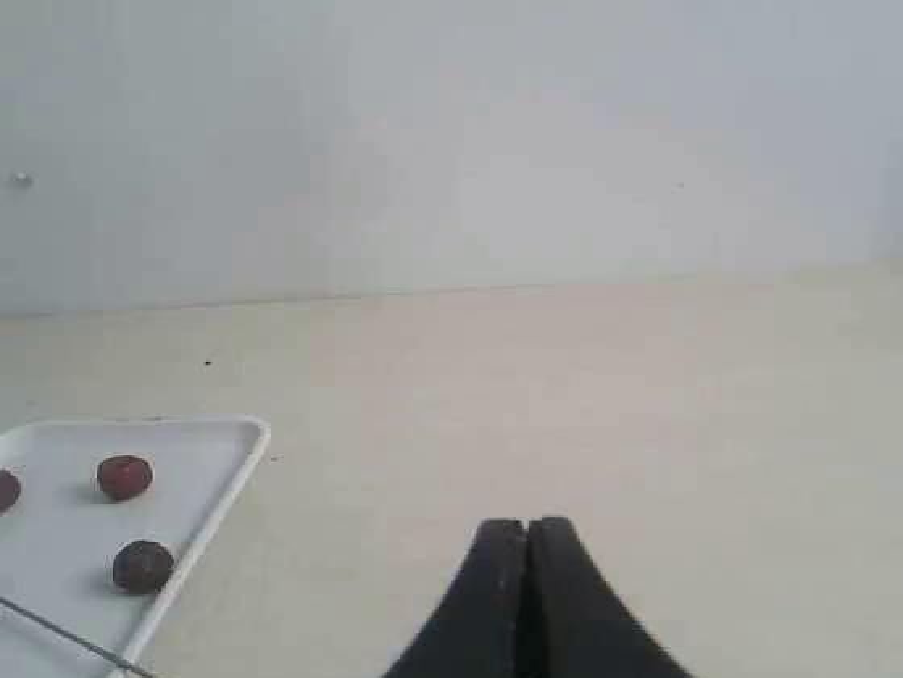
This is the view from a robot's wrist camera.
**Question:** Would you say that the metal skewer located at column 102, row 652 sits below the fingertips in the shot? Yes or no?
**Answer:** Yes.

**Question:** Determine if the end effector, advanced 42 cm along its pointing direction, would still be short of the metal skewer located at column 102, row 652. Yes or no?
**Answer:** No.

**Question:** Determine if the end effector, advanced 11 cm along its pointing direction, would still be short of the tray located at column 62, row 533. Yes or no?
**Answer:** Yes.

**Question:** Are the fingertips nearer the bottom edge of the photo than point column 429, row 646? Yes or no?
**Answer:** No.

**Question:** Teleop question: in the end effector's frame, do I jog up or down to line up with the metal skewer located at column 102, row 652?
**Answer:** Down.

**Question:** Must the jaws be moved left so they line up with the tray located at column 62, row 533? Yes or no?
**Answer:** Yes.

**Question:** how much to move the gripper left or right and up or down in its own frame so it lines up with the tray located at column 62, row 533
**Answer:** 24.4 cm left; 17.0 cm down.

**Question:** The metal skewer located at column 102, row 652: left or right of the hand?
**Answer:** Left.

